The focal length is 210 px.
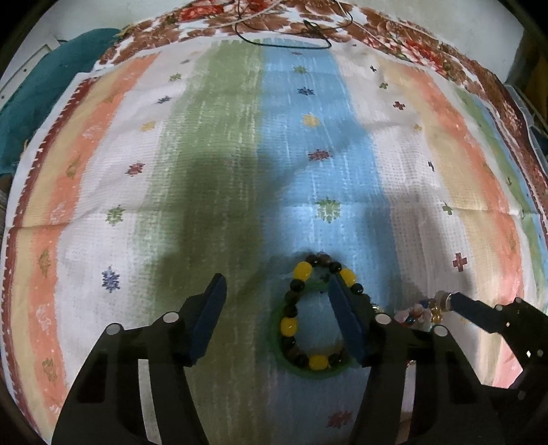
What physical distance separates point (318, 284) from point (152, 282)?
129 millimetres

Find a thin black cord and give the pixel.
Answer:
(284,47)

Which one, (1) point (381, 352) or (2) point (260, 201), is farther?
(2) point (260, 201)

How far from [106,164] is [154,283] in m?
0.16

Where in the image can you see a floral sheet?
(212, 17)

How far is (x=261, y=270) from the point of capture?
0.15m

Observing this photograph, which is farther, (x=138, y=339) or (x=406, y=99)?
(x=406, y=99)

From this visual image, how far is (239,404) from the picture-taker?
0.11 meters

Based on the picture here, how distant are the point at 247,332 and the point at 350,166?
168 millimetres

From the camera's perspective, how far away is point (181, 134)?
0.20 metres

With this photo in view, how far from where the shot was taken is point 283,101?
22.0 centimetres

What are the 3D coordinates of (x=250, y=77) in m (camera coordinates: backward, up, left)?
(-0.238, 0.205, 0.037)

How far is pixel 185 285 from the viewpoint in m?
0.14

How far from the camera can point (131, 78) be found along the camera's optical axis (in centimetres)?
24.7

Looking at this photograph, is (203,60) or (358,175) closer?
(358,175)

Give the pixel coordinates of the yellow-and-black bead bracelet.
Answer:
[310, 312]

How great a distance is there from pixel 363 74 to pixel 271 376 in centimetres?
41.4

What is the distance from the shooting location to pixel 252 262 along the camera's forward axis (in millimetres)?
154

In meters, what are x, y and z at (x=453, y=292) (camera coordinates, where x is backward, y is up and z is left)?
(-0.145, -0.065, -0.172)

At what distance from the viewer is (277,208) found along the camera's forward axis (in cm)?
16.9
